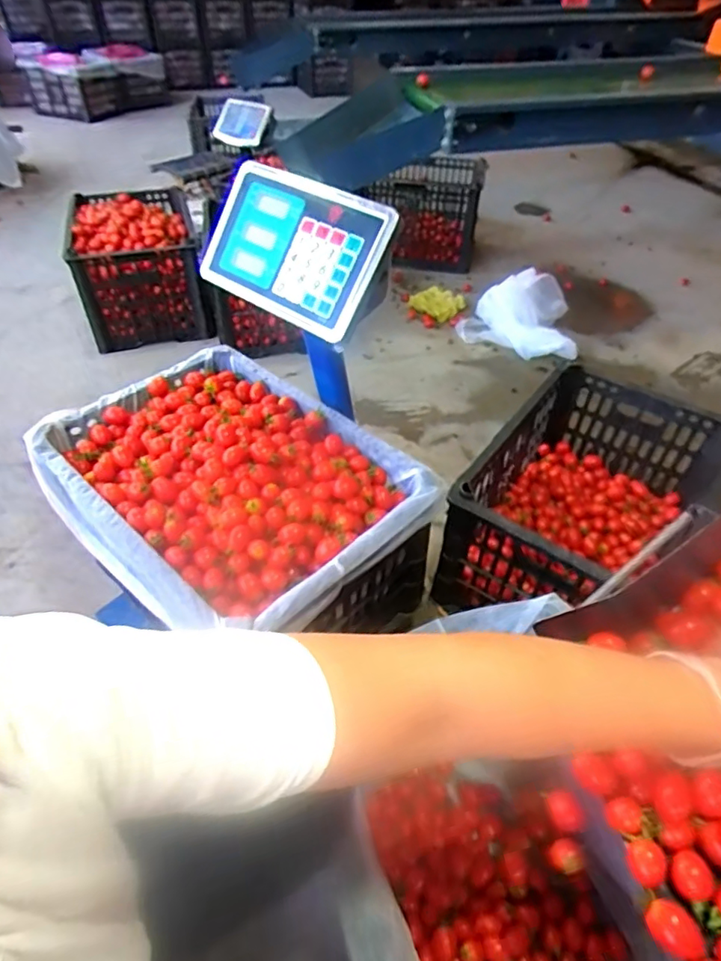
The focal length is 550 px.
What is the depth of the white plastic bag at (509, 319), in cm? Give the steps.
Opposite edges: (461, 339), (572, 340)
True size ≈ 33.6 cm
Size in the image = √((572 - 461)² + (340 - 339)²) = 111 px
Distance = focal length · true size / size in the image = 550 · 33.6 / 111 = 166.5 cm
